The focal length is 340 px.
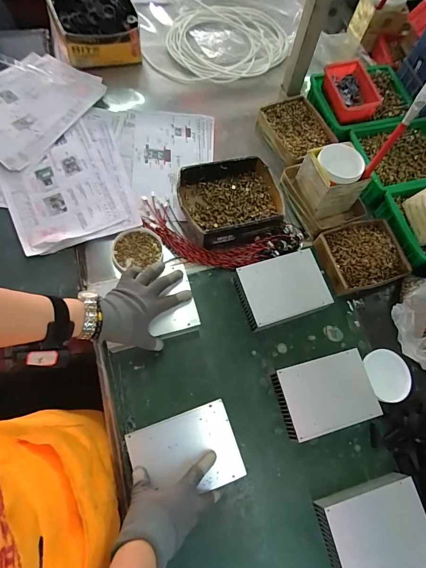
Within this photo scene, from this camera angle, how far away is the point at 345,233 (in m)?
0.708

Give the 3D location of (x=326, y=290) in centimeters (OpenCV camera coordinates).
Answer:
(21.7, 1.3, 62.8)

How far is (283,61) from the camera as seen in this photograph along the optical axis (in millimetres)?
937

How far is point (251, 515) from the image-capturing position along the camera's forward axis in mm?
536

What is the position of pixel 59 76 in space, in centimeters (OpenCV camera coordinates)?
(-38.3, -52.0, 87.8)

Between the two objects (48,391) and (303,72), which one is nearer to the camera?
(303,72)

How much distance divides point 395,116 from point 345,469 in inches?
30.77

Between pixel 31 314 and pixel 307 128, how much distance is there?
29.05 inches

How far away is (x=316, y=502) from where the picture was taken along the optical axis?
542 mm

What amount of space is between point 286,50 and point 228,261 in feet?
2.298

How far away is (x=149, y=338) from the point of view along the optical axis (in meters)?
0.576

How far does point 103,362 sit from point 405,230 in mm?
659

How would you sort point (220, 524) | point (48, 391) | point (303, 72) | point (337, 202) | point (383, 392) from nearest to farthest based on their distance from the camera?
1. point (220, 524)
2. point (383, 392)
3. point (337, 202)
4. point (303, 72)
5. point (48, 391)

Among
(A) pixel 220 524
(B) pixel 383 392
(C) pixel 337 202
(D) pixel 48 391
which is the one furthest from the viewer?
(D) pixel 48 391

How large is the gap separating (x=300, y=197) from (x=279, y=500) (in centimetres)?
59.8

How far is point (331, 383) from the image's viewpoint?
0.574 metres

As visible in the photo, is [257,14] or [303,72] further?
[257,14]

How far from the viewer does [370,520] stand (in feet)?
1.640

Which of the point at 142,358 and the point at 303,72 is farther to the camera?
the point at 303,72

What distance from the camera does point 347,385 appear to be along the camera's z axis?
0.570 metres

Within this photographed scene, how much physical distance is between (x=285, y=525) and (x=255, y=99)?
3.081ft

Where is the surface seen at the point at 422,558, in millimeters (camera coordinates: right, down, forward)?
(319, 418, 483)

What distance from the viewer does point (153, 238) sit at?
71.6 centimetres
